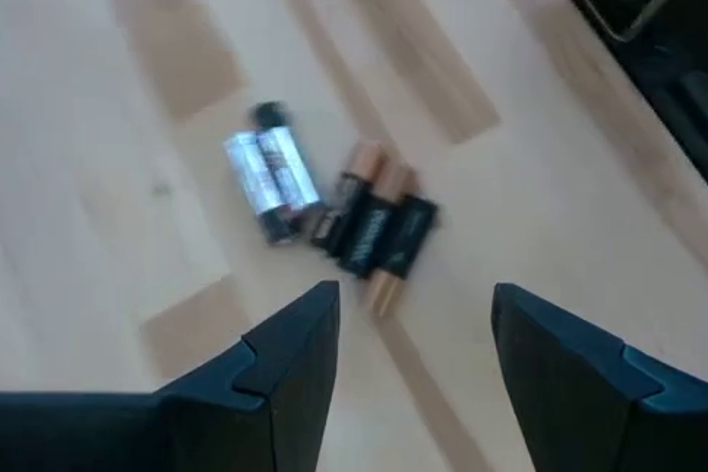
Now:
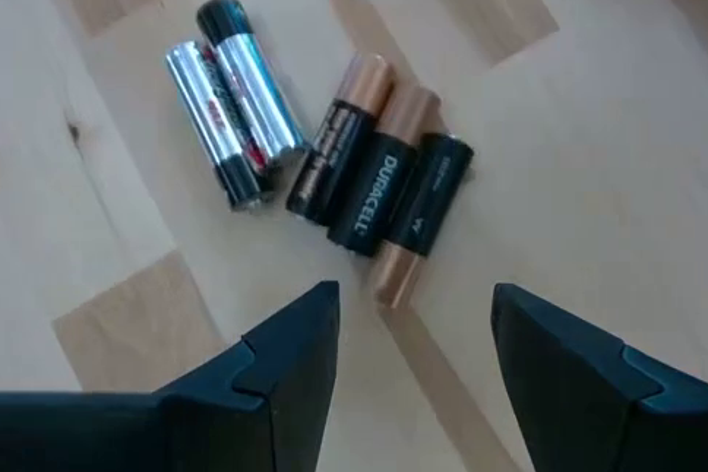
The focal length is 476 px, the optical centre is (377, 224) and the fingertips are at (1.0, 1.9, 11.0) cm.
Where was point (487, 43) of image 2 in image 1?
[452, 132]
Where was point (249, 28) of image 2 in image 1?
[287, 122]
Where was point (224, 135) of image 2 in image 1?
[265, 195]
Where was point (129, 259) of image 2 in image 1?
[194, 280]
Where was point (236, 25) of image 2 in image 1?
[279, 120]
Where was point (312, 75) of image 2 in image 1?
[329, 153]
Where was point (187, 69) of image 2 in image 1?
[241, 150]
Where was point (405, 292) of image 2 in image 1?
[390, 305]
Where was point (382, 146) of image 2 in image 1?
[374, 203]
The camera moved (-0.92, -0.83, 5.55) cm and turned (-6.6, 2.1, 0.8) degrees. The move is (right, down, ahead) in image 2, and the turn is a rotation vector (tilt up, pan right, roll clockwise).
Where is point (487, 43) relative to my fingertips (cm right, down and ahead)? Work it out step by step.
Same point in image 1: (452, 132)
Lens distortion: small
With the camera's turn undone = (452, 132) rotated by (6.6, -2.1, -0.8) degrees = (434, 73)
Parallax in x = 434 - 487 = -53 px
Pixels from centre = 434 - 377 = 57 px
Depth = (focal length × move right - pixels from centre × move ahead) / parallax = (476 × (-0.92) - 57 × 5.55) / (-53) = (-437.92 - 316.35) / (-53) = -754.27 / (-53) = 14.2 cm
Right of the camera = (x - centre x) × depth / focal length = (487 - 377) × 14.2 / 476 = 3.3 cm
Down from the camera = (y - centre y) × depth / focal length = (43 - 224) × 14.2 / 476 = -5.4 cm
Offset = (right, down, depth) - fingertips = (3.3, -5.4, 14.2) - (1.0, 1.9, 11.0) = (2.3, -7.3, 3.2) cm
Would closing now pinch that exact spot? no
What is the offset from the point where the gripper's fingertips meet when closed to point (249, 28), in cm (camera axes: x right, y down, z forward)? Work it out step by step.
Same point in image 1: (287, 122)
Lens distortion: small
With the camera's turn undone = (287, 122) rotated by (6.6, -2.1, -0.8) degrees = (264, 63)
Parallax in y = 63 - 28 = 35 px
Pixels from centre = 63 - 224 = -161 px
Depth = (focal length × move down - pixels from centre × move ahead) / parallax = (476 × (-0.83) - (-161) × 5.55) / 35 = (-395.08 - (-893.55)) / 35 = 498.47 / 35 = 14.2 cm
Right of the camera = (x - centre x) × depth / focal length = (249 - 377) × 14.2 / 476 = -3.8 cm
Down from the camera = (y - centre y) × depth / focal length = (28 - 224) × 14.2 / 476 = -5.8 cm
Offset = (right, down, depth) - fingertips = (-3.8, -5.8, 14.2) - (1.0, 1.9, 11.0) = (-4.8, -7.7, 3.2) cm
Would closing now pinch that exact spot? no
